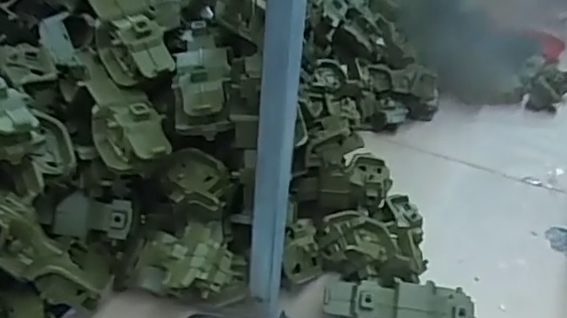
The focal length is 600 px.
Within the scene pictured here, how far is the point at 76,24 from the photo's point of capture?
77.1 cm

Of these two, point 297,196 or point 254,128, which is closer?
point 254,128

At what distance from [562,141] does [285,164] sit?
878 millimetres

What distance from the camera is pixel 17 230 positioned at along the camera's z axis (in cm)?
64.7

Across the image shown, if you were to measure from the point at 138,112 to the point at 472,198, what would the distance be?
63.5 centimetres

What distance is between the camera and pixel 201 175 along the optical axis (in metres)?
0.735

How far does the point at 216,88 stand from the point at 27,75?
0.706 feet

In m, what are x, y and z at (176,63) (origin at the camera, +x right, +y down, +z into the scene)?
(-0.125, -0.111, 0.715)

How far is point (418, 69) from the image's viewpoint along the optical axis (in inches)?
50.64

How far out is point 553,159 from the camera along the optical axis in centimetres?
122.6

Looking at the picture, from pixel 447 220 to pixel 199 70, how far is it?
0.509 meters

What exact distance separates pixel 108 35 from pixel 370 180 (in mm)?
413

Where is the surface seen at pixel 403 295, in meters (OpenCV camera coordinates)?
(0.147, 0.167, 0.729)

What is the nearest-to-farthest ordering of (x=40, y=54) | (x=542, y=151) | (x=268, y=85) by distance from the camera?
(x=268, y=85), (x=40, y=54), (x=542, y=151)

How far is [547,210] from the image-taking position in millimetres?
1054

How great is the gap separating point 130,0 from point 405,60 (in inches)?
27.34

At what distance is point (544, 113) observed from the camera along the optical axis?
143.1cm

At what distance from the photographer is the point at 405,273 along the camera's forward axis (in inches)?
31.80

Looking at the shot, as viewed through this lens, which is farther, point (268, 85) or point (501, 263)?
point (501, 263)

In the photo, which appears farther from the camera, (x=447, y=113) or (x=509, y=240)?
(x=447, y=113)

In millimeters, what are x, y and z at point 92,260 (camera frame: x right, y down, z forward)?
(-227, 120, 713)

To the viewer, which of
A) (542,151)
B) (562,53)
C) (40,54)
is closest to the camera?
(40,54)

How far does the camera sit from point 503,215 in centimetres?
101.8
